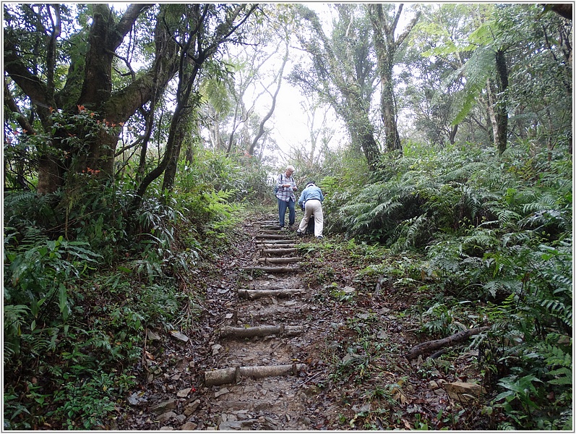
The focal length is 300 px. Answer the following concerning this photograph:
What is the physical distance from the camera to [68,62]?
226 inches

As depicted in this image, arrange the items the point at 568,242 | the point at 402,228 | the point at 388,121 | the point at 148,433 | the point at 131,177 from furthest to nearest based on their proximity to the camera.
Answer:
the point at 388,121 > the point at 402,228 > the point at 131,177 > the point at 568,242 > the point at 148,433

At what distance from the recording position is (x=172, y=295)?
162 inches

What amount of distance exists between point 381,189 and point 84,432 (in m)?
6.53

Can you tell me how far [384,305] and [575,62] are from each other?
314cm

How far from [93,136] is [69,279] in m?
2.46

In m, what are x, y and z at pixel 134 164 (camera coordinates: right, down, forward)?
(-2.89, -0.98, 5.67)

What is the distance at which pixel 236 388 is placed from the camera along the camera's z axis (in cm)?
298

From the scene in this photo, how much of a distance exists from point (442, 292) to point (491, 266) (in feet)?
2.08

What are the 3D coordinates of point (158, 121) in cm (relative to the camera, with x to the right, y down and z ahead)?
(-251, -184, 584)

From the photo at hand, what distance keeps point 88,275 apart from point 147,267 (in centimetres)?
67

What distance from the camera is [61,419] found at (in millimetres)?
2320

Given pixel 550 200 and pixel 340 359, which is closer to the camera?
pixel 340 359

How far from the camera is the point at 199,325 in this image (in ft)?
13.4

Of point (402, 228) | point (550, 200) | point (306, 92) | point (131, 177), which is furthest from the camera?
point (306, 92)

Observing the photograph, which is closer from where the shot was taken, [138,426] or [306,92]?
[138,426]

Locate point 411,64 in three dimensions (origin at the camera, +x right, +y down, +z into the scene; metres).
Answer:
(6.38, -7.85, 15.57)

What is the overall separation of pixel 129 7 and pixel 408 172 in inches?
250

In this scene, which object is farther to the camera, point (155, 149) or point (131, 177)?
point (155, 149)

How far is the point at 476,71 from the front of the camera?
270 inches

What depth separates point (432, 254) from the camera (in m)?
4.51

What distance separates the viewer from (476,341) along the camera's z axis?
2602mm

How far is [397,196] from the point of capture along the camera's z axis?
6430 millimetres
